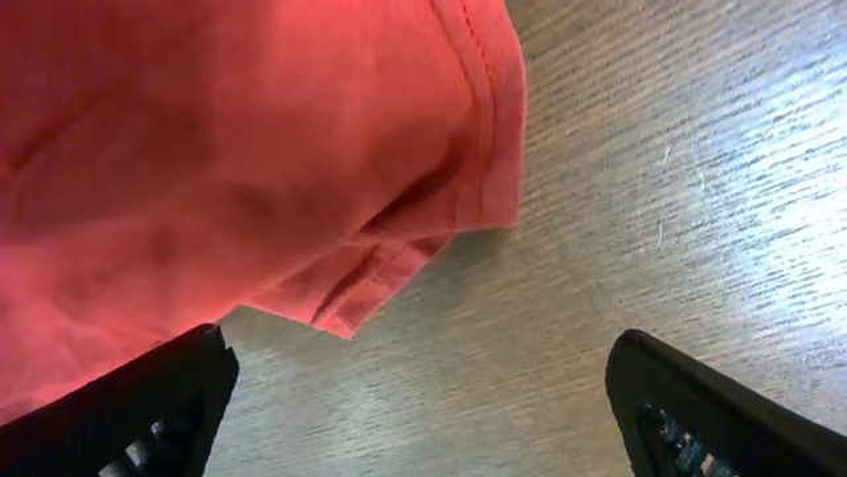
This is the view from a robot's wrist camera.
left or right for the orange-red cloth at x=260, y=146 Left
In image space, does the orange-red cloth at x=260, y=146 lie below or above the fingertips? Above
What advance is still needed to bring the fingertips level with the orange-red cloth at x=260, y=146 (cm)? 5.4 cm
